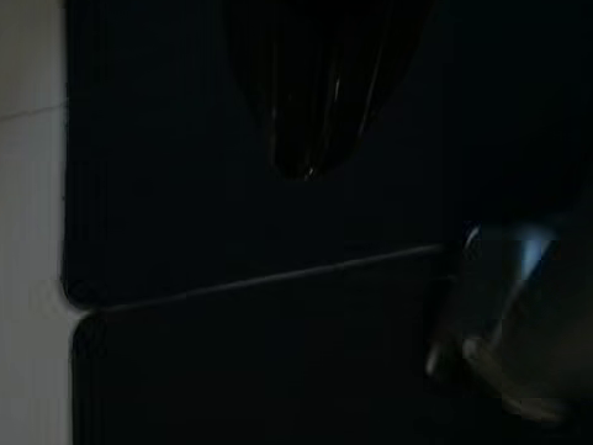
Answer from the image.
How far away from the viewer does the point at x=84, y=134 sit? Use mm. No need to be exact.
Answer:
about 784mm
Please give distance of the point at x=62, y=354 from the point at x=84, y=134. Use mm. No need to be exact.
Answer:
about 352mm
Distance from camera: which is greater, the point at x=300, y=281 or the point at x=326, y=105?
Answer:
the point at x=300, y=281
How much distance separates the camera from the point at x=252, y=312? Use mm. No need to be exact.
Answer:
about 645mm
In terms of distance to the camera, which is greater: the point at x=59, y=90 or the point at x=62, y=354?
Answer:
the point at x=59, y=90
What's the range from the camera to the point at x=364, y=337? Use mm. No need to be exact.
Answer:
about 613mm
